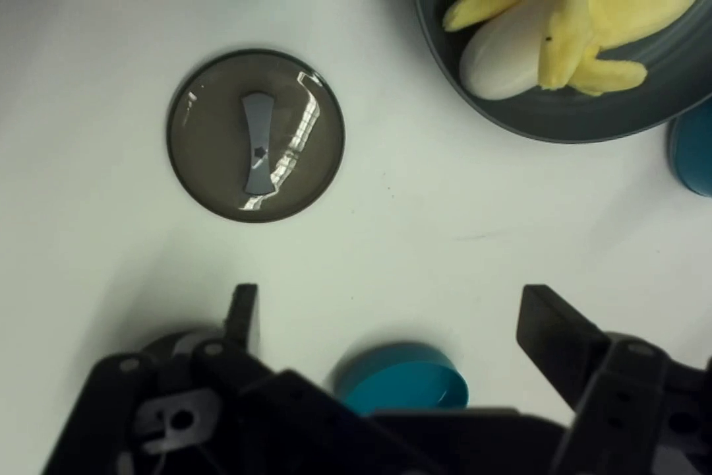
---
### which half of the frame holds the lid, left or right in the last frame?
left

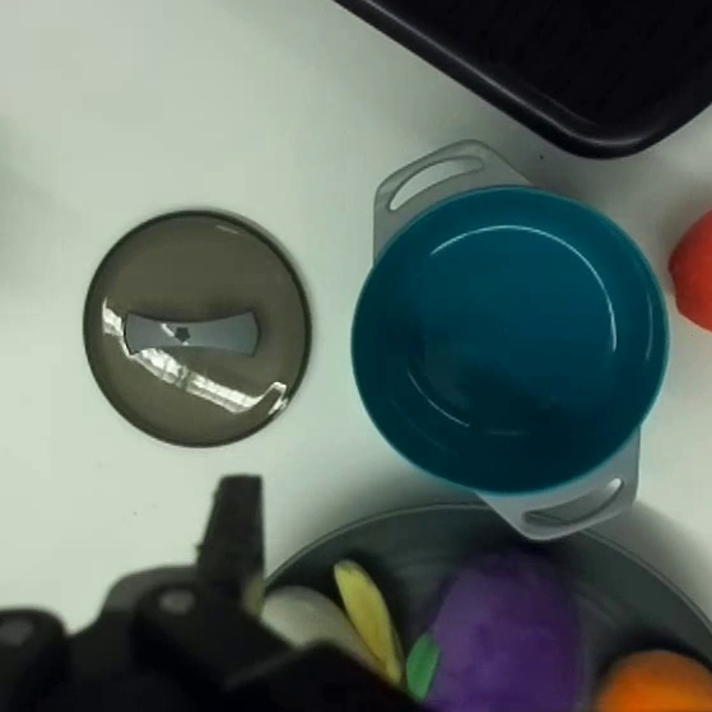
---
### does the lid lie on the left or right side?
left

